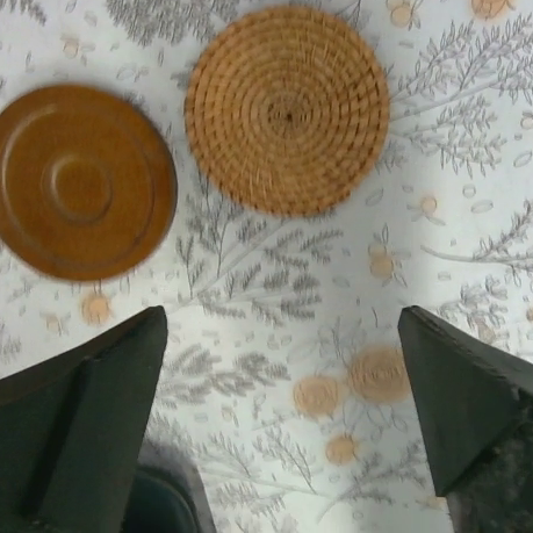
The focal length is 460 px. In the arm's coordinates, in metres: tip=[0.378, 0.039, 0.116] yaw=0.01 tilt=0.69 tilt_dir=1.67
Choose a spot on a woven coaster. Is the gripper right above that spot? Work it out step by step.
Woven coaster: at (287, 100)
Going straight down, the gripper lands at: (299, 257)
Gap right in the image: about -0.006 m
Gap up in the image: about 0.084 m
Image right, in the arm's axes = (cos(yaw), sin(yaw)) = (cos(0.01), sin(0.01)) = (1.000, 0.010)
Image up, in the arm's axes = (-sin(yaw), cos(yaw)) = (-0.010, 1.000)
Move = gap right * image right + gap up * image up = -0.006 * (1.000, 0.010) + 0.084 * (-0.010, 1.000) = (-0.007, 0.084) m
Target = tip + move = (0.378, 0.039) + (-0.007, 0.084) = (0.371, 0.123) m
Distance to move = sqrt((-0.007)^2 + 0.084^2) = 0.084 m
Lined up (within 0.02 m)? 0.084 >= 0.02, so no
